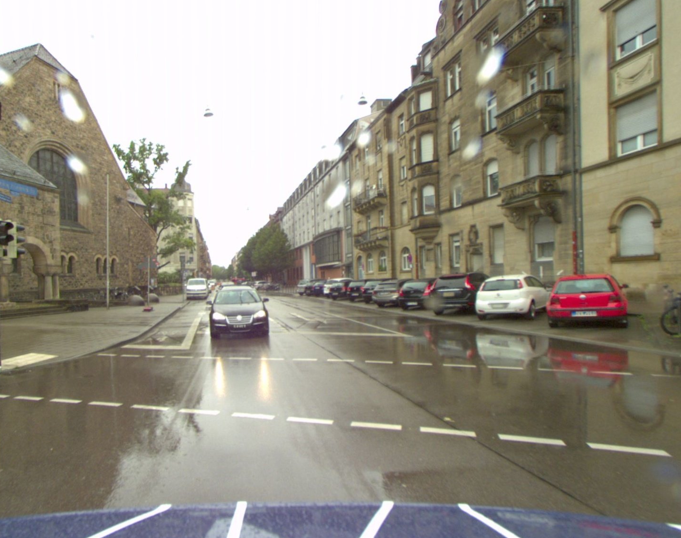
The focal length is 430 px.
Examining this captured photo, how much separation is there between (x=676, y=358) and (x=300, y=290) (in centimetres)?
3588

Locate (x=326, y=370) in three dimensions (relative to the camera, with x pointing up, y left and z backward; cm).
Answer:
(-192, 35, -822)

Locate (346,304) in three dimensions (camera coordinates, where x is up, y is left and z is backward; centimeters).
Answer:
(-237, -3, -2938)

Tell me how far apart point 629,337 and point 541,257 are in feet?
37.7

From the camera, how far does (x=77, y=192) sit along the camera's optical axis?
3208 centimetres

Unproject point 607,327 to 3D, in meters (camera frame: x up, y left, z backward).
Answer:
(-1.69, -7.11, -14.08)

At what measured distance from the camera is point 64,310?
63.8 ft

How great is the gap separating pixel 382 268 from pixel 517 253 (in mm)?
17512

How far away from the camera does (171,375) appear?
7.75 m

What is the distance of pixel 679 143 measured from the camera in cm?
1696

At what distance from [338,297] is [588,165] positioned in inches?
711

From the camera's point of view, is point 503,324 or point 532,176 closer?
point 503,324

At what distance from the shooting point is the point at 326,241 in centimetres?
5851

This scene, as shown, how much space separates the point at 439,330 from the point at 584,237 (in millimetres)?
7332

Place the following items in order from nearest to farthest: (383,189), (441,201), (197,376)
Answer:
(197,376)
(441,201)
(383,189)

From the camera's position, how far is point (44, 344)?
429 inches

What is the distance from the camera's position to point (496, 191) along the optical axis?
28.4 meters

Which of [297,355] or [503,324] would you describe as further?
[503,324]

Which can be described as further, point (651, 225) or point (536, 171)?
point (536, 171)

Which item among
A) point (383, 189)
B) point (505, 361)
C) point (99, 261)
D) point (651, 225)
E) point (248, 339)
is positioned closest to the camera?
point (248, 339)

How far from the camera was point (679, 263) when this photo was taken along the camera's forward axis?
56.1 ft

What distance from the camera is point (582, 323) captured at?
13.0 m

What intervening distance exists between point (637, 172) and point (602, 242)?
2.80 m
